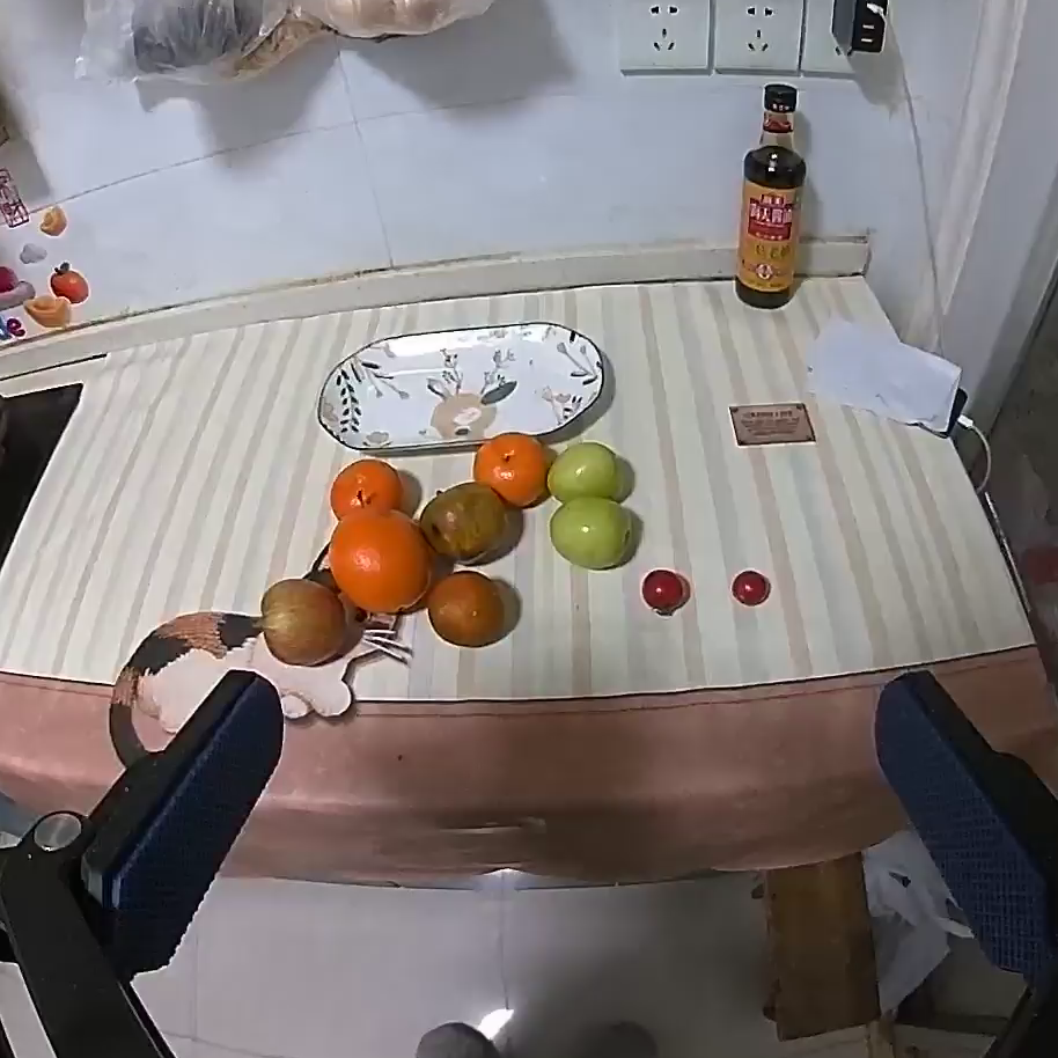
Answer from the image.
which direction does the fruit plate at pixel (412, 392) need to be dragged to reach the small red fruit at pixel (663, 592), right or left?
(A) left
(B) right
Answer: B
When the small red fruit at pixel (663, 592) is moved to the fruit plate at pixel (412, 392), is the motion up or down in the image?
(A) down
(B) up
Answer: B
